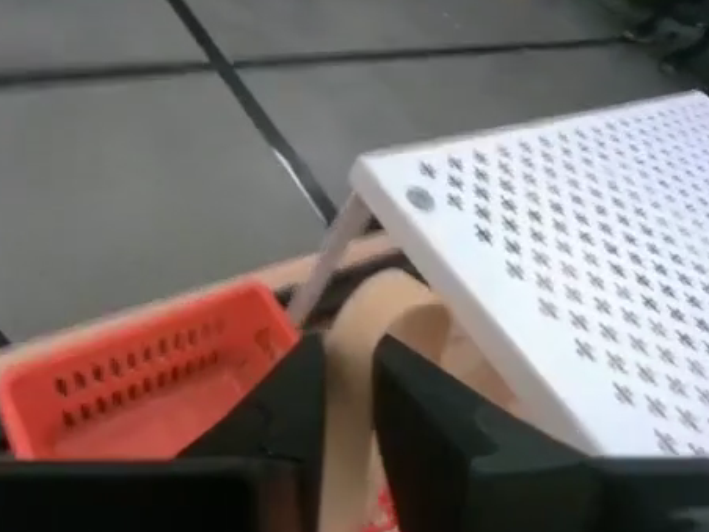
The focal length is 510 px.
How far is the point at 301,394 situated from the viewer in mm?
75

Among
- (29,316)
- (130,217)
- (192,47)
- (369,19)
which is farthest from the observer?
(369,19)

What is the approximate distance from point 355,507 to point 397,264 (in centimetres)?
23.8

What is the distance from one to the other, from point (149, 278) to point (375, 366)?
1283mm

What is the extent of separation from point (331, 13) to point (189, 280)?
6.116 feet

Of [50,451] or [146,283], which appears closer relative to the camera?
[50,451]

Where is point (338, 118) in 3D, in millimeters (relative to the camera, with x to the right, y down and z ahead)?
(-70, -585, 2018)

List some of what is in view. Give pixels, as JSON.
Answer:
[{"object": "tan rubber band", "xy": [369, 355]}]

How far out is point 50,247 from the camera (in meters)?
1.210

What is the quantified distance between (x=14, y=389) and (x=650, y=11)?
4744mm

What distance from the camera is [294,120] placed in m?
1.905

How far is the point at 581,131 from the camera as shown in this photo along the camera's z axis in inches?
10.38

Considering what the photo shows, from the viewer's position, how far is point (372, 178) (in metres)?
0.181

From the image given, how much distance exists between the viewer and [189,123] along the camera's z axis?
167.6 centimetres

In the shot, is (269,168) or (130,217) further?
(269,168)

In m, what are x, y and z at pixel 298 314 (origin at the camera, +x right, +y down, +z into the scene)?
(-0.029, 0.025, 0.257)

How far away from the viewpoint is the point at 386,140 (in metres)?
2.047

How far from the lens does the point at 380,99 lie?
2.219m
